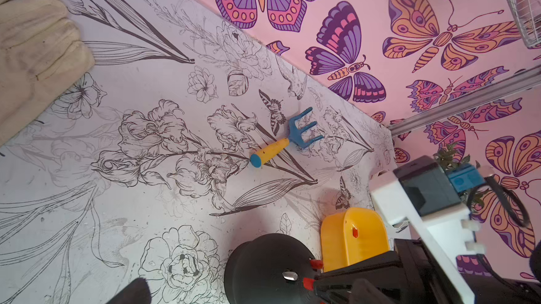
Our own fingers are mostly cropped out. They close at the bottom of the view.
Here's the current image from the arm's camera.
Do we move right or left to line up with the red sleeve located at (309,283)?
Right

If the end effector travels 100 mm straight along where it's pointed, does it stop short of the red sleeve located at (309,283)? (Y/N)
N

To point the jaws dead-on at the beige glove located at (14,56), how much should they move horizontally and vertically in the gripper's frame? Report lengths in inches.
Left: 10 in and up: 4 in

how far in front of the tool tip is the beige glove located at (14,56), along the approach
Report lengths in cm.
Approx. 19 cm

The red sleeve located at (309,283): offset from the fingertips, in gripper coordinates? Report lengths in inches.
Right: 2 in, down: 4 in and forward: 3 in

